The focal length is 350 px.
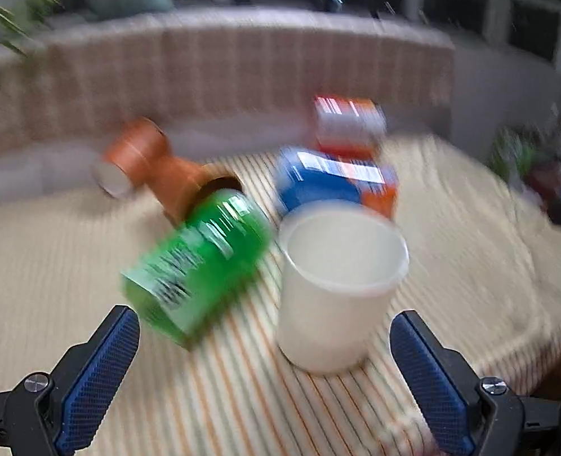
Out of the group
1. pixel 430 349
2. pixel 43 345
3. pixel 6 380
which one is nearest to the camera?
pixel 430 349

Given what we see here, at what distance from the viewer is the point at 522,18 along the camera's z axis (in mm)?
1394

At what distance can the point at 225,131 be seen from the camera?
18.26 inches

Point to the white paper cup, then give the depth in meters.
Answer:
[339, 291], 0.166 meters

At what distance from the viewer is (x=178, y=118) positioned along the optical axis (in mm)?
424

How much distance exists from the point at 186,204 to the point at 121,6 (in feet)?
1.086

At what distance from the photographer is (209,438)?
18.0 cm

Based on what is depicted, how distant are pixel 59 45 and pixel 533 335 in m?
0.580

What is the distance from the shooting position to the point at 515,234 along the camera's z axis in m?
0.364

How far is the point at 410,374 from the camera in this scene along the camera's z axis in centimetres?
9.4

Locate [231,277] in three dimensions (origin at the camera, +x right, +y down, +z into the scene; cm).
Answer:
(-3.5, 3.6, 25.0)

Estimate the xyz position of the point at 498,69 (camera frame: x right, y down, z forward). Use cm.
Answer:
(50.8, -35.8, 62.1)

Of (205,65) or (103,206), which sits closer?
(103,206)

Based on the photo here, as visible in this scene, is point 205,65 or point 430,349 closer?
point 430,349

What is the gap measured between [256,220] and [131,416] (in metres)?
0.170

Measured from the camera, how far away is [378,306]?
18.1 centimetres

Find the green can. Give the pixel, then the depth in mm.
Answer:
(198, 268), 226 mm

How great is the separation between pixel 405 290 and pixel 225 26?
0.363m

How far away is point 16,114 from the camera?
31.7 centimetres
